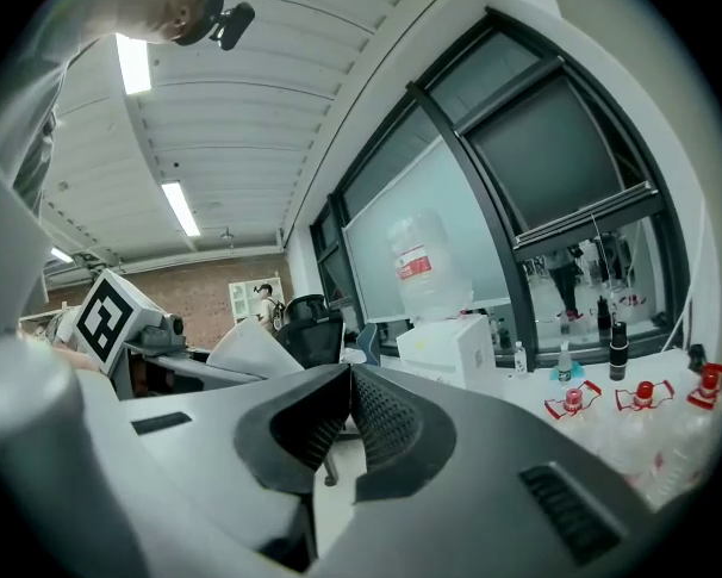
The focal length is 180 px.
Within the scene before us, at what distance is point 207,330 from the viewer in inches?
103.86

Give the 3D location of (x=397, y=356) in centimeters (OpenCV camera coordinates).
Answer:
(39.0, 72.9, 185.2)

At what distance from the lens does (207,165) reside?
133.2 centimetres

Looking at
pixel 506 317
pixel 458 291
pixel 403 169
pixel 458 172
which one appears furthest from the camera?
pixel 403 169

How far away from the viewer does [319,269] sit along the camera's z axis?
303.8cm

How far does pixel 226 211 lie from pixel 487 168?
320.5cm

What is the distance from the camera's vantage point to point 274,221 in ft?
9.854

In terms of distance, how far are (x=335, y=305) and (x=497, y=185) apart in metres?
2.461

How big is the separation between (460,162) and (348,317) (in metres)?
2.343

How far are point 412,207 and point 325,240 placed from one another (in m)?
1.894

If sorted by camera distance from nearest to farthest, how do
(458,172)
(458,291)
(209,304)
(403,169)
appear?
1. (458,291)
2. (458,172)
3. (403,169)
4. (209,304)

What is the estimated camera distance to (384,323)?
7.291 feet

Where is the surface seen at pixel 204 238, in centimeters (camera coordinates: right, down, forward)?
(-288.1, -89.4, 257.6)

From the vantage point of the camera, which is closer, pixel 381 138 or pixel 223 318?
pixel 381 138

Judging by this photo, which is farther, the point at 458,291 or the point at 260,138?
the point at 260,138

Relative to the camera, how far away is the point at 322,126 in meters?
1.443

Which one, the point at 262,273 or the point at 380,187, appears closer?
the point at 380,187

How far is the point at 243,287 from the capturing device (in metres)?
3.030

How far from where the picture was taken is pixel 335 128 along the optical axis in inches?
53.29

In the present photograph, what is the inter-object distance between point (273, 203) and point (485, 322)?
305.1 centimetres

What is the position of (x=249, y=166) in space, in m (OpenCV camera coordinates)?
(-1.307, -1.436, 1.628)

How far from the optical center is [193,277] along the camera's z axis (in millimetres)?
2641

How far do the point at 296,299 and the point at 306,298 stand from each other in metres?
0.060
